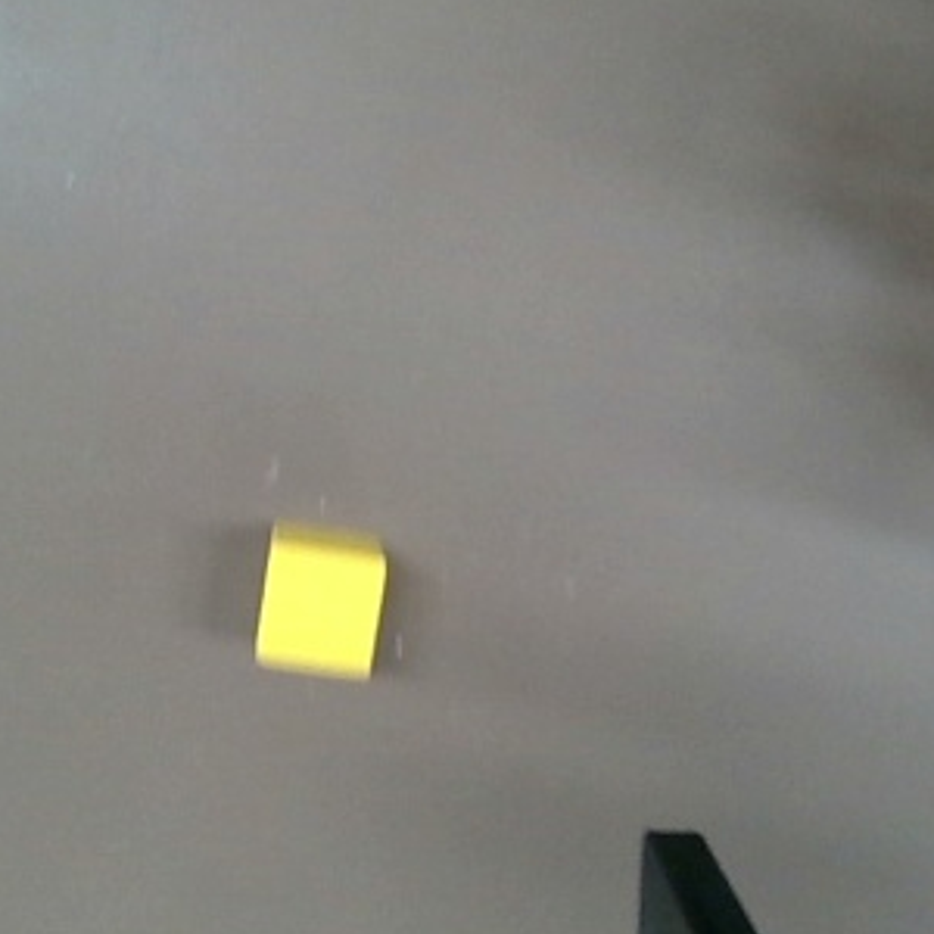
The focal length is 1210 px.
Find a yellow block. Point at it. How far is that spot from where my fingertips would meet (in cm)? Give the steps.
Where the fingertips would meet: at (299, 860), depth ≈ 16.4 cm
Yellow block: at (325, 574), depth ≈ 51.8 cm
Forward = object depth - fingertip depth = 51.8 - 16.4 = 35.4 cm
Right of the fingertips ≈ -1.2 cm
Down from the fingertips ≈ 0.6 cm
Total distance = √(forward² + right² + down²) = √(35.4² + (-1.2)² + 0.6²) = 35.4 cm
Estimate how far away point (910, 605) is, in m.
0.565
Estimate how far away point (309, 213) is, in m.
0.538
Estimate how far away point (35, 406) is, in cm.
54.3
